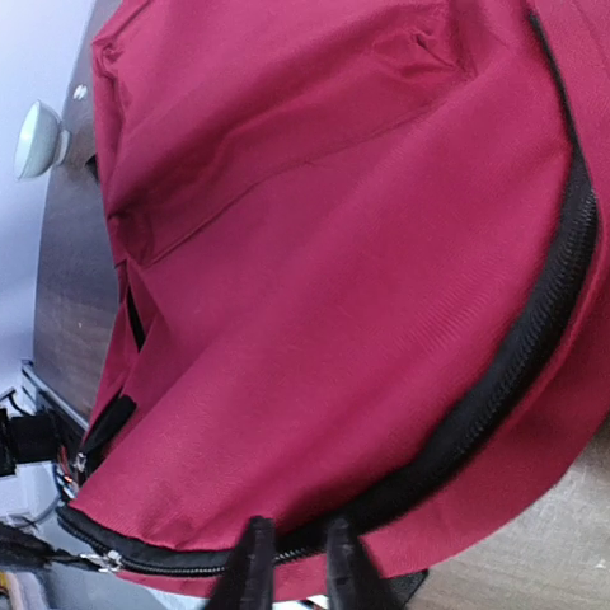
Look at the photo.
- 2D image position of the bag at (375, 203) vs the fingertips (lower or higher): higher
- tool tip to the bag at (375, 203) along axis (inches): 2.9
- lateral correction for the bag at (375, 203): right
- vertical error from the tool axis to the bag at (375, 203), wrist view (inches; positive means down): -2.4
